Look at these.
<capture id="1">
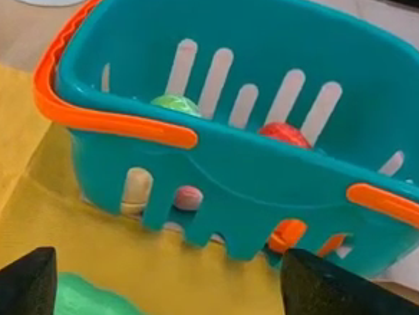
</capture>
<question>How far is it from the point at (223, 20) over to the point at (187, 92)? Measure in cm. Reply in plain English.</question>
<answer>Just about 5.7 cm.</answer>
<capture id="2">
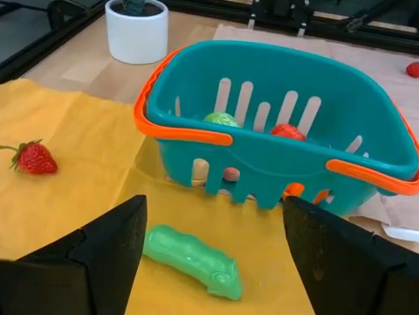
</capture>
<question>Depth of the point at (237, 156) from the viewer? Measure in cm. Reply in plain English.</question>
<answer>Approximately 21.2 cm.</answer>
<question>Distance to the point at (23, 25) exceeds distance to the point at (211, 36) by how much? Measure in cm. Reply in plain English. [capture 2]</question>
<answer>172.9 cm more distance.</answer>
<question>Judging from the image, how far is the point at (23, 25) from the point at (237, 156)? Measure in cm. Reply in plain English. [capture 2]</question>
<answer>Around 286.0 cm, point to point.</answer>
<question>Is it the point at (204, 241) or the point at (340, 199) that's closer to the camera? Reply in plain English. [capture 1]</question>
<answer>The point at (340, 199) is nearer.</answer>
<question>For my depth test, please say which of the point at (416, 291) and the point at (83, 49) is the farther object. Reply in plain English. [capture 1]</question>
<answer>My answer is the point at (416, 291).</answer>
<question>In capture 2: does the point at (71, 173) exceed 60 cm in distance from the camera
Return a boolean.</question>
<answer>false</answer>
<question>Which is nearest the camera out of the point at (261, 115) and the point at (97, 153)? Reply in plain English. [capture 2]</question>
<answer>That would be the point at (97, 153).</answer>
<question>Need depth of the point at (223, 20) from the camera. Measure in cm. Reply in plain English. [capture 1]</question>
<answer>33.1 cm.</answer>
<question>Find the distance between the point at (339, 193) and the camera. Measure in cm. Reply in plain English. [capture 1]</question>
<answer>Somewhere near 20.8 cm.</answer>
